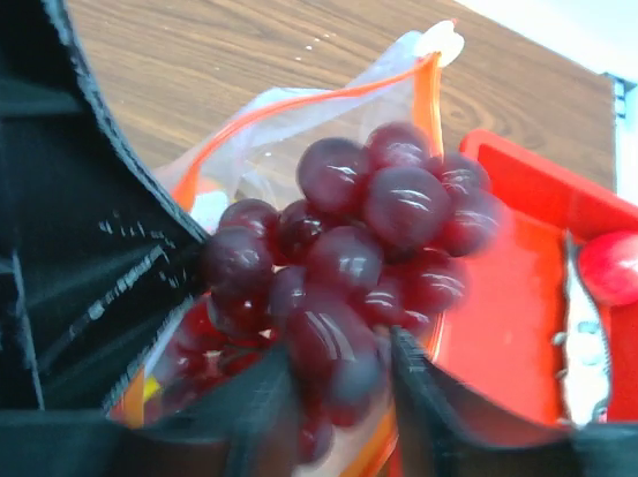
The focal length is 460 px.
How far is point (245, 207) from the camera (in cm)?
13.8
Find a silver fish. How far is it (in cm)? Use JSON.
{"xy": [585, 377], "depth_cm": 45.0}
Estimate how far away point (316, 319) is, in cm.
10.9
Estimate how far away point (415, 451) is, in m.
0.095
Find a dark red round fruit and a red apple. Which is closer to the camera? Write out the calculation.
Dark red round fruit: at (333, 166), depth ~ 12.0 cm
Red apple: at (621, 267), depth ~ 46.2 cm
Comparison: 12.0 < 46.2
Answer: dark red round fruit
